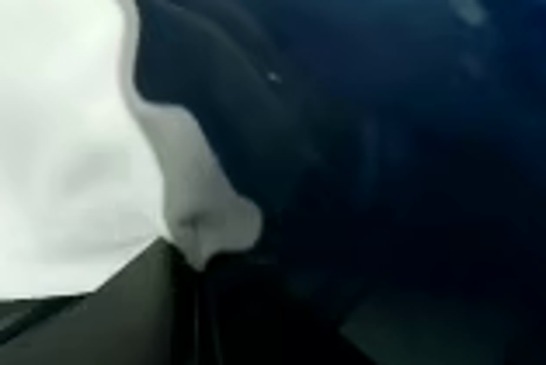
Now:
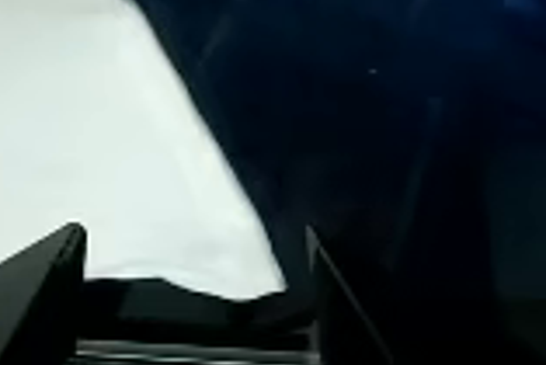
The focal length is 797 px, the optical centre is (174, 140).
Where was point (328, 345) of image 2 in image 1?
on the gripper
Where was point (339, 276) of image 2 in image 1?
on the gripper
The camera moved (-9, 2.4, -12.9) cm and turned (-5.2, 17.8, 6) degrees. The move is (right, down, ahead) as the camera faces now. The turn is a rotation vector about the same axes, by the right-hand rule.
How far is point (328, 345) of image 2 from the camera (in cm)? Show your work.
In image 1: it moves with the camera, so can't triangulate
Estimated depth ≈ 17.9 cm
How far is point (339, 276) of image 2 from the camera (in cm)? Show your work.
In image 1: it moves with the camera, so can't triangulate
Estimated depth ≈ 16.5 cm
